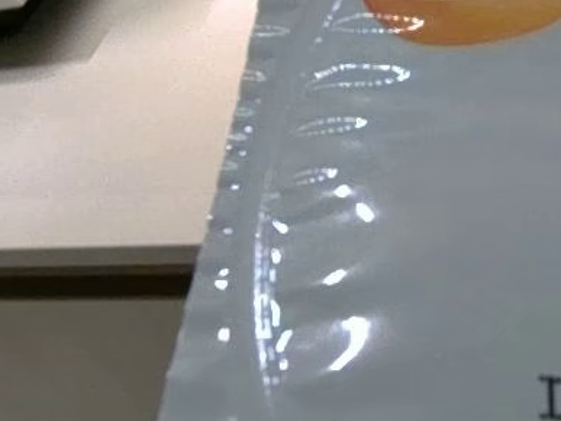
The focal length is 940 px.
Need to know the nearer one: pixel (154,16) or pixel (119,166).
a) pixel (154,16)
b) pixel (119,166)
Answer: b) pixel (119,166)
Need to know the nearer one: pixel (164,51) or pixel (48,227).
a) pixel (164,51)
b) pixel (48,227)
Answer: b) pixel (48,227)
At what distance from the camera does pixel (67,279) appear?
a) 37.7 inches
b) 20.6 inches
c) 11.3 inches
Answer: b) 20.6 inches
I need the actual distance from pixel (67,279) to pixel (164,51), not the on-screen one.
a) 10.7 inches
b) 20.2 inches
c) 3.0 inches
d) 5.7 inches
Answer: d) 5.7 inches
From this vantage point, how far off is pixel (86,129)?
a) 13.8 inches
b) 21.7 inches
Answer: b) 21.7 inches
distance from pixel (119,166) to pixel (86,129)?
a) 1.7 inches
b) 0.8 inches
c) 3.7 inches
Answer: a) 1.7 inches
Taking depth into account, what's the distance between pixel (48,227) and pixel (154,16)?
a) 6.6 inches
b) 10.9 inches
Answer: a) 6.6 inches
